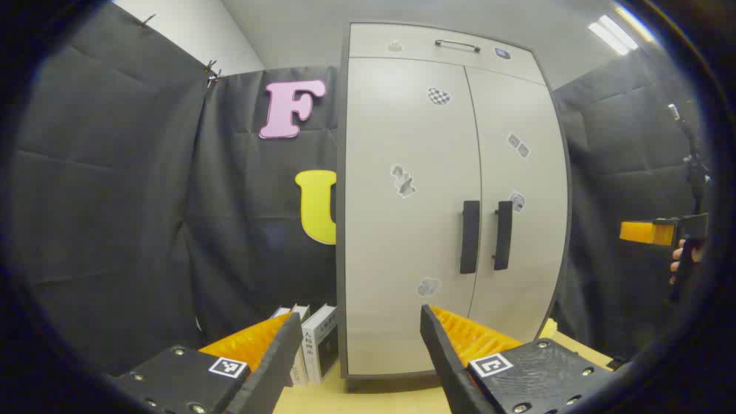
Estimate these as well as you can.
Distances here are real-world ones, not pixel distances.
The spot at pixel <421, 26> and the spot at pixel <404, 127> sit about 28.5 cm from each other.
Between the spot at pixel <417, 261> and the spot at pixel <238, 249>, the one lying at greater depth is the spot at pixel <238, 249>.
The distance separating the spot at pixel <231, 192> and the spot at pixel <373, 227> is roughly 62.5 cm.
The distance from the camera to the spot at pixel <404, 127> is 34.4 cm.
